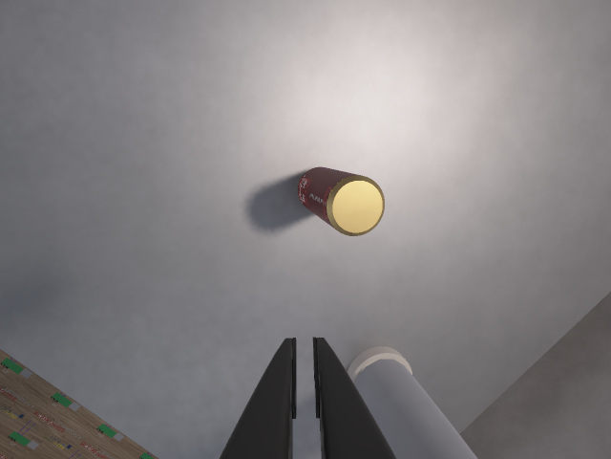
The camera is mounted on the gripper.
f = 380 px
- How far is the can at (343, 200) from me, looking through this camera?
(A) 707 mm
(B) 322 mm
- (B) 322 mm
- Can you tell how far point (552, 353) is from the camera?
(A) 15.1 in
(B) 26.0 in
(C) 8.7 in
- (B) 26.0 in
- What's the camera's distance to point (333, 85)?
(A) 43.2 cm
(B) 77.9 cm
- (A) 43.2 cm
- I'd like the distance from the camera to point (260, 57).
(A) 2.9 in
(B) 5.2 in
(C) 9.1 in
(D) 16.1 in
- (D) 16.1 in
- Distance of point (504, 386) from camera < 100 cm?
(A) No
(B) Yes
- (B) Yes
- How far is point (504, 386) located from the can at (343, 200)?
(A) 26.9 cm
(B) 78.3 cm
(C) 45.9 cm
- (C) 45.9 cm
